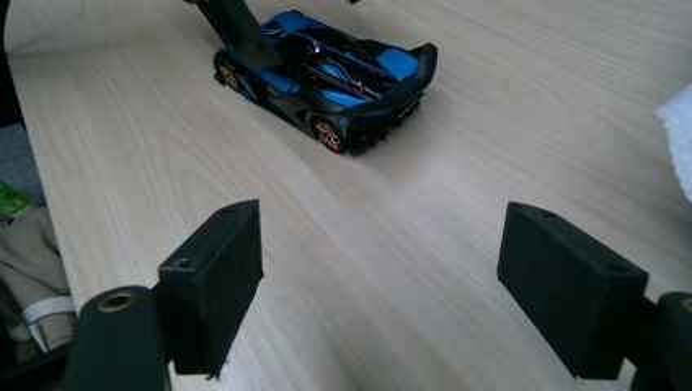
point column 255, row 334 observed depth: 138 mm
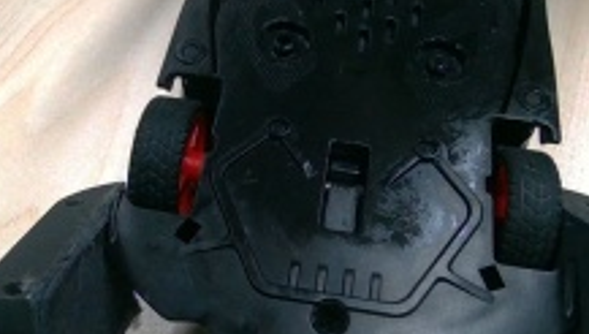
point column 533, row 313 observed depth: 75 mm
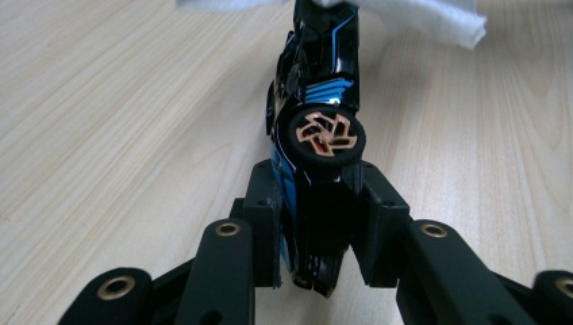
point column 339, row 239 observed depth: 78 mm
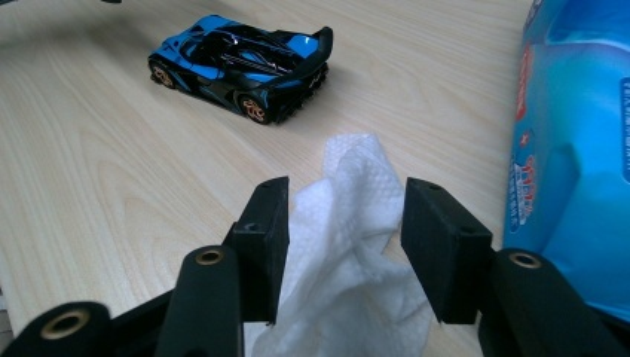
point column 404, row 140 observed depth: 185 mm
